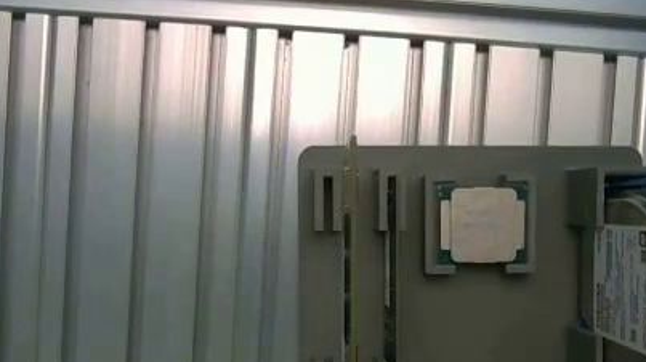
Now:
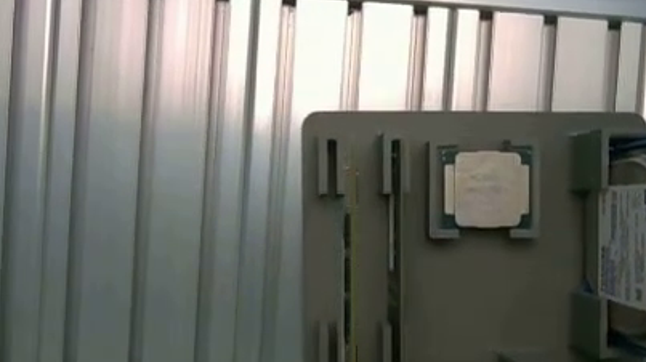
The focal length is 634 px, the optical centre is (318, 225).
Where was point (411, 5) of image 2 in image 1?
[407, 38]
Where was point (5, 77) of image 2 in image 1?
[2, 110]
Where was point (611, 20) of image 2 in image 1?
[607, 53]
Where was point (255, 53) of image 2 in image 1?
[252, 87]
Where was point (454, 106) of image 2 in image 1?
[450, 136]
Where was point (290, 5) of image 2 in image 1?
[287, 38]
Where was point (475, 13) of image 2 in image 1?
[471, 46]
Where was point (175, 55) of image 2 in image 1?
[172, 88]
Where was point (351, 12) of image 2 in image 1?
[348, 44]
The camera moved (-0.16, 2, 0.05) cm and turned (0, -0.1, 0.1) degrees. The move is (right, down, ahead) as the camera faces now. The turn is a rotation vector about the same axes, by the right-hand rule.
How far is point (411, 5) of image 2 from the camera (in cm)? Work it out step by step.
Same point in image 1: (407, 38)
Lens distortion: small
With the camera's turn undone = (407, 38) rotated by (0, 0.1, -0.1) degrees = (408, 38)
Shift in y = 38 - 5 = 33 px
Pixels from centre = 38 - 225 = -187 px
Depth = (focal length · move down - pixels from centre · move ahead) / shift = (634 · 2 - (-187) · 0.05) / 33 = (1268 - (-9.35)) / 33 = 1277.35 / 33 = 38.7 cm
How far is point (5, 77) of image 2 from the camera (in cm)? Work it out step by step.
Same point in image 1: (2, 110)
Lens distortion: small
With the camera's turn undone = (2, 110) rotated by (0, 0.1, -0.1) degrees = (3, 111)
Shift in y = 111 - 77 = 34 px
Pixels from centre = 111 - 225 = -114 px
Depth = (focal length · move down - pixels from centre · move ahead) / shift = (634 · 2 - (-114) · 0.05) / 34 = (1268 - (-5.7)) / 34 = 1273.7 / 34 = 37.5 cm
